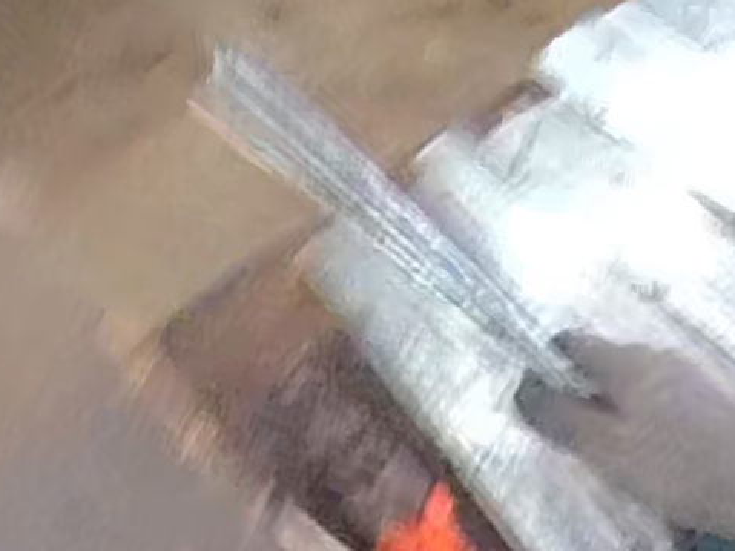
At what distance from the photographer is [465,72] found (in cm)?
208.3

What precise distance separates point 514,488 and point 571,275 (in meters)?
0.17

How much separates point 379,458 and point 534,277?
177 mm

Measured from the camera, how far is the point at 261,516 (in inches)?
23.73

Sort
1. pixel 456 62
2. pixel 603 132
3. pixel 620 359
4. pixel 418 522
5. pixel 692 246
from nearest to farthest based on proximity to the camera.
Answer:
pixel 620 359 < pixel 418 522 < pixel 692 246 < pixel 603 132 < pixel 456 62

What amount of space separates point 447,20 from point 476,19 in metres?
0.06

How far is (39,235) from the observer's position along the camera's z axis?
0.79 metres

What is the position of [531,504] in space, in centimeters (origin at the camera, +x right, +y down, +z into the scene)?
(10.8, 14.9, 71.0)

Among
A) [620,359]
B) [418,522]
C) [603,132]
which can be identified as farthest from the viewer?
[603,132]

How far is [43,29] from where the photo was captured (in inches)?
79.21

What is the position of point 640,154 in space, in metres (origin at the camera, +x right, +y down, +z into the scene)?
(0.223, -0.098, 0.854)

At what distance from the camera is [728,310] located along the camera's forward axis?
75.2 cm

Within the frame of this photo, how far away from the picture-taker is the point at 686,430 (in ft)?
1.72

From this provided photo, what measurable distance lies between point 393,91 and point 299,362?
1.35 meters

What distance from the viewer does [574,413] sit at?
0.55 meters

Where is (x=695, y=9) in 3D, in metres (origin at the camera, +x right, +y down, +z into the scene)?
(0.289, -0.234, 0.906)

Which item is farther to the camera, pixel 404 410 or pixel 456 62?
pixel 456 62

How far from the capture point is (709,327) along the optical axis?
749 mm

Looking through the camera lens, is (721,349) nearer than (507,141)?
Yes

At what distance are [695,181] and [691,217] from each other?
0.04 metres

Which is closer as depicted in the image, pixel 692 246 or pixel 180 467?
pixel 180 467

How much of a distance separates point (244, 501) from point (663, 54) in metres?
0.53

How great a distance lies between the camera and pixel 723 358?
733 mm
